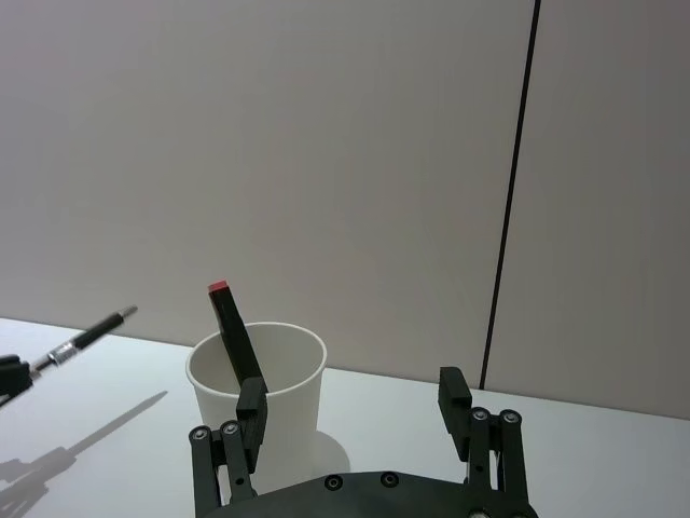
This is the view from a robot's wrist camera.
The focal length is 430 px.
Q1. Please determine how far apart the pen at x=82, y=343 and the spot at x=659, y=49 are. Measure in inches.
A1. 18.5 inches

Q2. Based on this photo, what's the distance between the spot at x=480, y=167 and the spot at x=234, y=16, in inches?
A2. 9.5 inches

Q3. Quick one: how much further out is the spot at x=331, y=350 than the spot at x=535, y=326, in inches?
A3. 2.4 inches

Q4. Tell me the distance from the viewpoint to the pen at x=82, y=343. Measure in inches.
A4. 12.7 inches

Q5. Could you estimate how far the spot at x=480, y=167 is from the camera, in inches?
A5. 13.8 inches

Q6. Which is nearest the camera out of the spot at x=291, y=317 and the spot at x=659, y=49?
A6. the spot at x=659, y=49

Q7. Along the viewing direction, how far away is the spot at x=352, y=109, in inches?
A7. 14.1 inches

